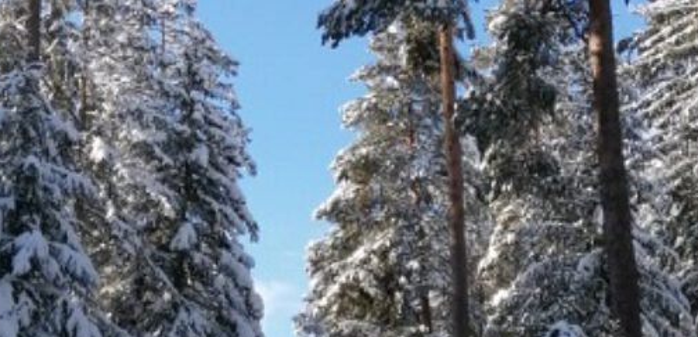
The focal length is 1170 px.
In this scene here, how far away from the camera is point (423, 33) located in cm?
2084

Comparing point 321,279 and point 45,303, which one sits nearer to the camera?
point 45,303

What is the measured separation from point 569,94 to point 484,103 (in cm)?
1024

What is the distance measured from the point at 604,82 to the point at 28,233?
6.87 meters

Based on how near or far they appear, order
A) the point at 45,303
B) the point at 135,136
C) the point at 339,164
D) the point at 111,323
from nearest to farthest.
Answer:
the point at 45,303 < the point at 111,323 < the point at 135,136 < the point at 339,164

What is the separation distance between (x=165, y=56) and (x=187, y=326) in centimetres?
713

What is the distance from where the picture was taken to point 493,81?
14123 mm

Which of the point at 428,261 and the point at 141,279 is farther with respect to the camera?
the point at 428,261

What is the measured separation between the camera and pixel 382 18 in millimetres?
14387

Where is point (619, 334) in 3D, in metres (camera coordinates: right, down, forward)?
(2.78, 1.70, 11.97)

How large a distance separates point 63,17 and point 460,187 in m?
7.75

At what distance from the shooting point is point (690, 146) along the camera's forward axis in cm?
2216

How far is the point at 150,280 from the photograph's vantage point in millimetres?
21086

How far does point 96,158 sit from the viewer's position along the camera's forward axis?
70.4 ft

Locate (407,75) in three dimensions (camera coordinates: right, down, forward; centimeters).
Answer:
(128, -202, 2527)

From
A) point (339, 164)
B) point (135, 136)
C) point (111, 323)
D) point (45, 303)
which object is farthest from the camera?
point (339, 164)

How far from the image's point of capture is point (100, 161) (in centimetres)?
2154

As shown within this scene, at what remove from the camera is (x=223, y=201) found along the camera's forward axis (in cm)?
2263

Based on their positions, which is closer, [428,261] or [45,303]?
[45,303]

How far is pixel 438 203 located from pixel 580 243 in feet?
22.2

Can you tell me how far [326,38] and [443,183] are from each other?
38.6 ft

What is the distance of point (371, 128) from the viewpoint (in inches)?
1066

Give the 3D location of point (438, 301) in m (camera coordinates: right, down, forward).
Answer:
(2.18, 3.24, 28.51)
